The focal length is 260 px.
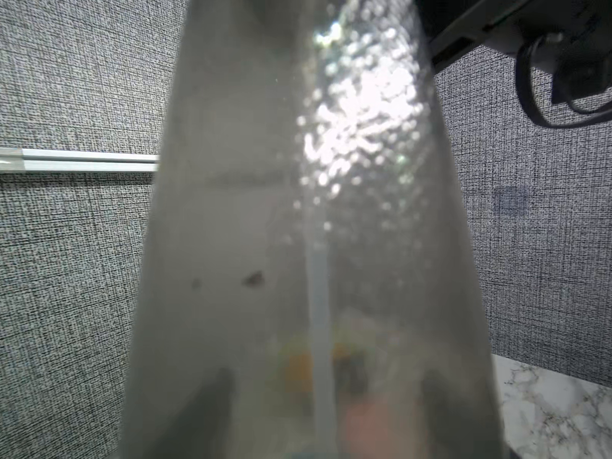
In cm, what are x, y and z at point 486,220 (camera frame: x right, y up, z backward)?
(44.0, 2.0, -59.4)

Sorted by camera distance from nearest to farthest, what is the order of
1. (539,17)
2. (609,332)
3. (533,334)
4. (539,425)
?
1. (539,17)
2. (539,425)
3. (609,332)
4. (533,334)

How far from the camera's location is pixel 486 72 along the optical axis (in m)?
0.564

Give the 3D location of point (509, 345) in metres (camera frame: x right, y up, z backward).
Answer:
(0.499, -0.266, -0.588)

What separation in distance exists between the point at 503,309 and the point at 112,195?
86.6cm

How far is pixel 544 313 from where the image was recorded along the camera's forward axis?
53.7 centimetres

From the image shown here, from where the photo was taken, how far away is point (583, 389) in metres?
0.437

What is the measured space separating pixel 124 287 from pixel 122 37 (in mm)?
417

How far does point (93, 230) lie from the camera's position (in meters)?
0.464

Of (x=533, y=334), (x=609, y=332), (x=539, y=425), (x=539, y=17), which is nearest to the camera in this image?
(x=539, y=17)

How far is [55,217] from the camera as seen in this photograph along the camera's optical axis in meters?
0.430

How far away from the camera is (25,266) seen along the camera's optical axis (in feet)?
1.344

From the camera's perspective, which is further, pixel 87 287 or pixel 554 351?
pixel 554 351

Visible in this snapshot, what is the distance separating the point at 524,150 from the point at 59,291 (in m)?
0.915

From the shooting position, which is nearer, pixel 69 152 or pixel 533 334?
pixel 69 152

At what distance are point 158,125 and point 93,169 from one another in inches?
5.52

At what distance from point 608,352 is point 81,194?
103.0 centimetres

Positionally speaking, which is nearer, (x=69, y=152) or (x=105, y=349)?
(x=69, y=152)

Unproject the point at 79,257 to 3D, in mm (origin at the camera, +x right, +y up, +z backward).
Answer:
(-376, -44, -452)

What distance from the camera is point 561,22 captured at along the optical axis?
0.361 ft

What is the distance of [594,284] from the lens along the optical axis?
18.84 inches

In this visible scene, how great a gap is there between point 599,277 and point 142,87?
0.955 metres

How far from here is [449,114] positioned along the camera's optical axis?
0.625m
